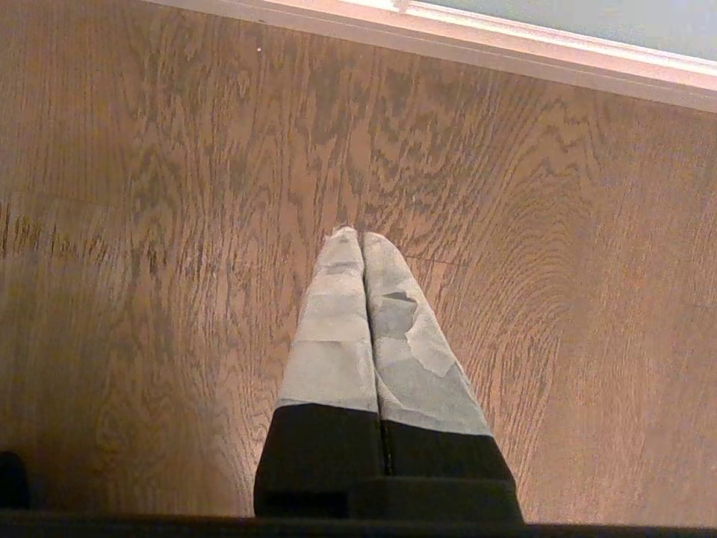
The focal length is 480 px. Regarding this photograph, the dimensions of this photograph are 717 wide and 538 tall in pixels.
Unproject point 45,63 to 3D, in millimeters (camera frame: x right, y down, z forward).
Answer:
(-329, -217, 477)

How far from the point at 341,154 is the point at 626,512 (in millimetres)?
563

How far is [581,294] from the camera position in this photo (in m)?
0.58

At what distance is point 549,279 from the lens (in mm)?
576

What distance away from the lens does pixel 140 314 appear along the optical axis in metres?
0.52

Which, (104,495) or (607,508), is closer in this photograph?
(104,495)

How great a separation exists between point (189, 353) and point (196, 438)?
0.336 feet

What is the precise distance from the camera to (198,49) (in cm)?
49.5

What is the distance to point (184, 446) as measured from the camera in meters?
0.54

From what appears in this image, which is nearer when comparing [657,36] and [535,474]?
[657,36]

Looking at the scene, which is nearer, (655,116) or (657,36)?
(657,36)

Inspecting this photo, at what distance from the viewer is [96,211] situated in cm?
50.0

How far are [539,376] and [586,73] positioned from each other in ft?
1.11

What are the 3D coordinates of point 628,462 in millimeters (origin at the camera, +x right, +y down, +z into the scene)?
(329, 237, 621)

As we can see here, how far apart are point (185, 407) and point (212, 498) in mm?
115

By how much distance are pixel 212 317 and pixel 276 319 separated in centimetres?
7.2

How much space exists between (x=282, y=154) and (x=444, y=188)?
182 mm

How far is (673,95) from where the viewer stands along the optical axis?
55.1 cm

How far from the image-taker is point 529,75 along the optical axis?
0.54 metres

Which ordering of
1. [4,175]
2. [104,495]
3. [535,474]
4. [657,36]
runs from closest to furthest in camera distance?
[657,36] < [4,175] < [104,495] < [535,474]

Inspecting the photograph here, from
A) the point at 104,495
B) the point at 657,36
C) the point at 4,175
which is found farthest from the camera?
the point at 104,495

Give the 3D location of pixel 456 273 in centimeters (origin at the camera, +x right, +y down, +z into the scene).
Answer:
(10.9, 0.5, 56.1)

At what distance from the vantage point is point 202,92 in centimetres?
50.1
